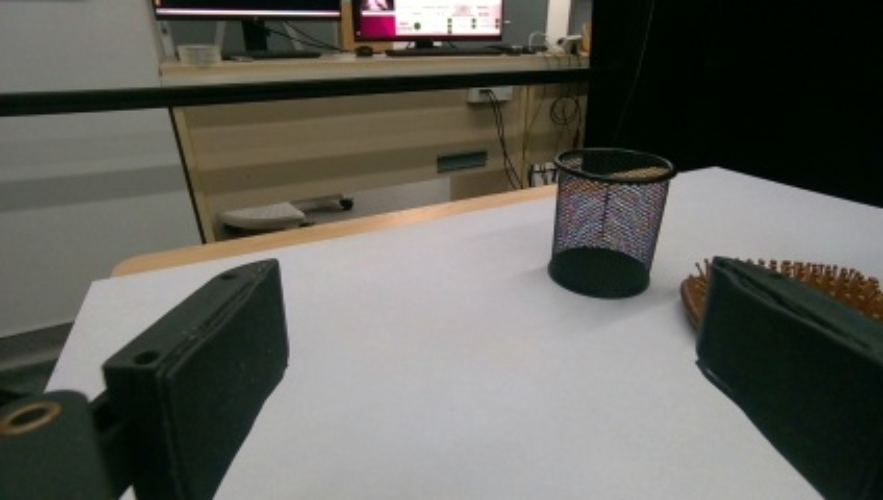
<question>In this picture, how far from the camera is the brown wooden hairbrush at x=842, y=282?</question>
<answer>approximately 34.1 centimeters</answer>
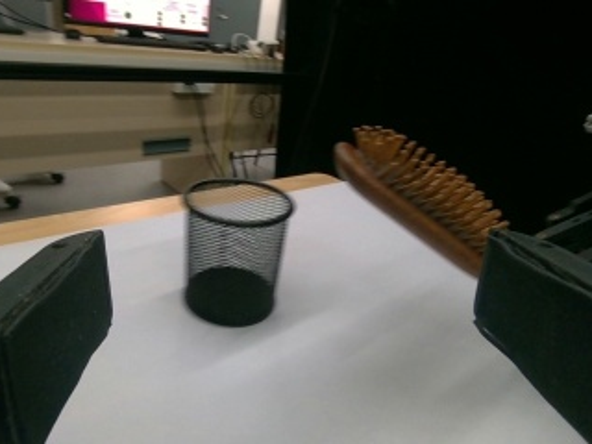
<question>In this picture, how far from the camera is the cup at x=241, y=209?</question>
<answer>approximately 35.0 centimeters</answer>
